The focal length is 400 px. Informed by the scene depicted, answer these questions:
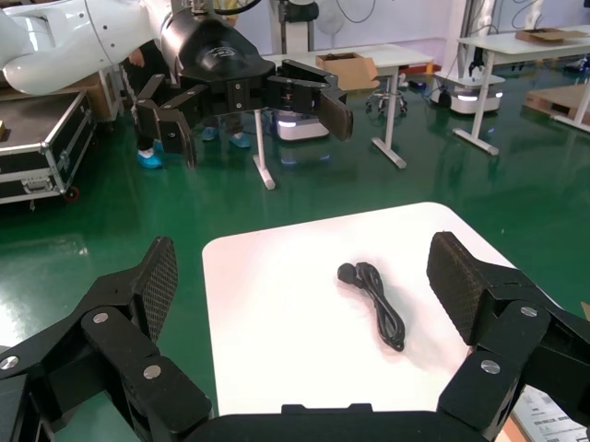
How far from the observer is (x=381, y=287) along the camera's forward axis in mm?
680

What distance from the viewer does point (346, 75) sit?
90.96 inches

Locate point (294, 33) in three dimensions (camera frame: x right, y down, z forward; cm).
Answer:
(-0.6, -137.0, 294.3)

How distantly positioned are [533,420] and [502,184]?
2.34 meters

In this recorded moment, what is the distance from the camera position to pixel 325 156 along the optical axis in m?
3.00

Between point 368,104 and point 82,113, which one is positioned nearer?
point 82,113

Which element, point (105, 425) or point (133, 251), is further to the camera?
point (133, 251)

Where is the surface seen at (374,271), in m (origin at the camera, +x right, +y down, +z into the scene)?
(0.139, 0.088, 0.712)

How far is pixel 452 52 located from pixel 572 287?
258.4cm

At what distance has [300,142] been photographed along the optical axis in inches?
127.36

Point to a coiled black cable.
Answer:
(381,308)

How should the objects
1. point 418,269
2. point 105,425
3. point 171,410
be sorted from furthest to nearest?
point 105,425
point 418,269
point 171,410

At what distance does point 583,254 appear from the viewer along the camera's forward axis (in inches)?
78.58

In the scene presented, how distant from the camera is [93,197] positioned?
100.72 inches

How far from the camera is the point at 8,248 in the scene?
209.9 cm

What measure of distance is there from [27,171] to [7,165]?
96mm

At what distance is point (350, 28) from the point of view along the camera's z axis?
347.6cm

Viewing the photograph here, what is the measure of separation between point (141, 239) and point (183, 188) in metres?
0.59
